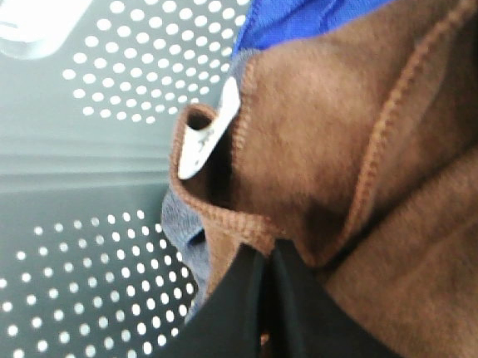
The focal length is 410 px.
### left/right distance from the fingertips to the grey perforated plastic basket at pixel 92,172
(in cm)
Should be 9.7 centimetres to the left.

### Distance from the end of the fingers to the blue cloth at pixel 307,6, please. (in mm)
Approximately 139 millimetres.

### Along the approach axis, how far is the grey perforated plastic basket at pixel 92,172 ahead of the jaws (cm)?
About 11.9 centimetres, forward only.

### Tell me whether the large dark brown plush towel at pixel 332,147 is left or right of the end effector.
Right, as far as I can tell.

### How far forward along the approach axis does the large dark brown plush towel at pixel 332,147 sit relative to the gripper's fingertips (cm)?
Approximately 2.5 centimetres.

